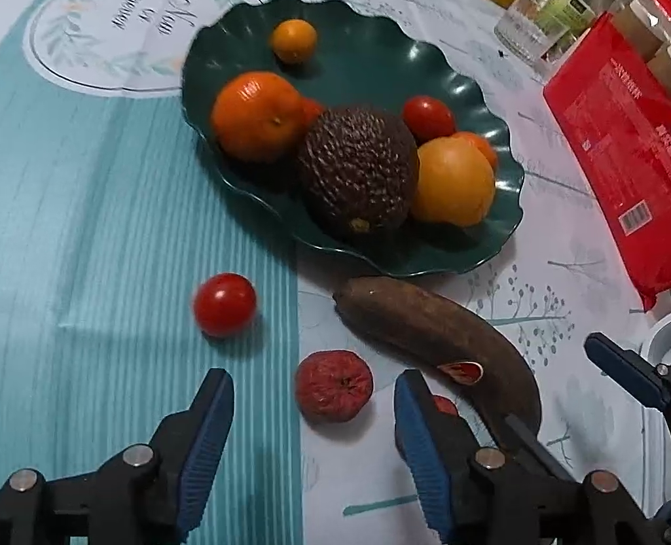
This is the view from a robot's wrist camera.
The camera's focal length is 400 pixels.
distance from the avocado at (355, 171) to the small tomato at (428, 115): 10.9 cm
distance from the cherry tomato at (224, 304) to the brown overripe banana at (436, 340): 9.8 cm
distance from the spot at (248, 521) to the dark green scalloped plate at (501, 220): 22.7 cm
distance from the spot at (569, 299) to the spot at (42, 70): 41.7 cm
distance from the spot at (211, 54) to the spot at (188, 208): 10.6 cm
